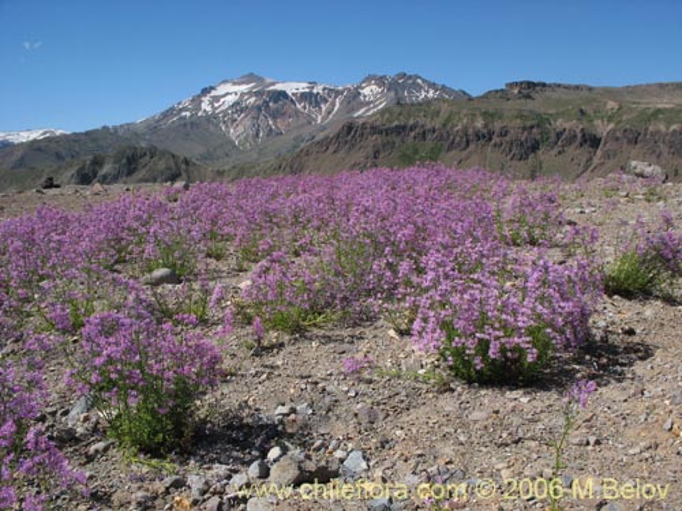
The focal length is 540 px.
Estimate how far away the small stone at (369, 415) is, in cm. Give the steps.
Edges: (355, 415), (380, 415)
Real size ≈ 28.3 cm
Size in pixels = 380 - 355 = 25 px
Depth = focal length · real size / size in pixels = 540 · 28.3 / 25 = 611.3 cm
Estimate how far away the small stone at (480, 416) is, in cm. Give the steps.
Edges: (468, 416), (489, 416)
Real size ≈ 21.8 cm
Size in pixels = 489 - 468 = 21 px
Depth = focal length · real size / size in pixels = 540 · 21.8 / 21 = 560.6 cm
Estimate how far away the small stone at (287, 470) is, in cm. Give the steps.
Edges: (269, 470), (302, 470)
Real size ≈ 29.6 cm
Size in pixels = 302 - 269 = 33 px
Depth = focal length · real size / size in pixels = 540 · 29.6 / 33 = 484.4 cm
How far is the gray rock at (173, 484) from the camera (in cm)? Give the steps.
Edges: (161, 485), (185, 479)
Real size ≈ 22.1 cm
Size in pixels = √((185 - 161)² + (485 - 479)²) = 25 px
Depth = focal length · real size / size in pixels = 540 · 22.1 / 25 = 477.4 cm
